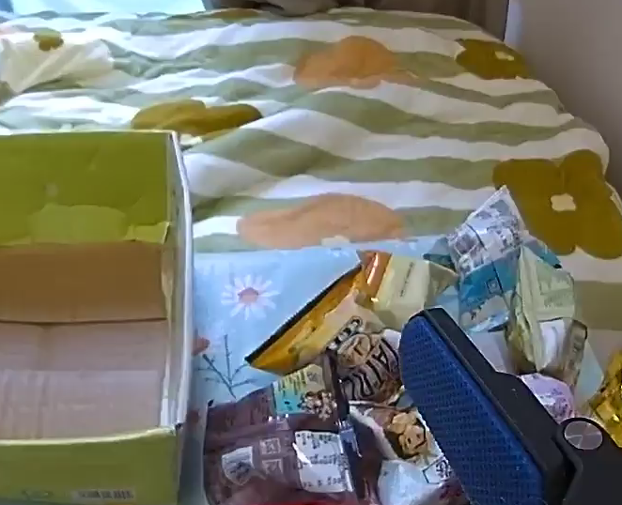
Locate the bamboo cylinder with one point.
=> not visible
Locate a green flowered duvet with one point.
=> <303, 124>
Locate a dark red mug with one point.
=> not in the image
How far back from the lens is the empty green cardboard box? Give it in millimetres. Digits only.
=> 292
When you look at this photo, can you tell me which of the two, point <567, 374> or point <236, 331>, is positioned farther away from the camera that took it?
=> point <236, 331>
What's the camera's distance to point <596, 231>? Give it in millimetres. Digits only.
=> 884
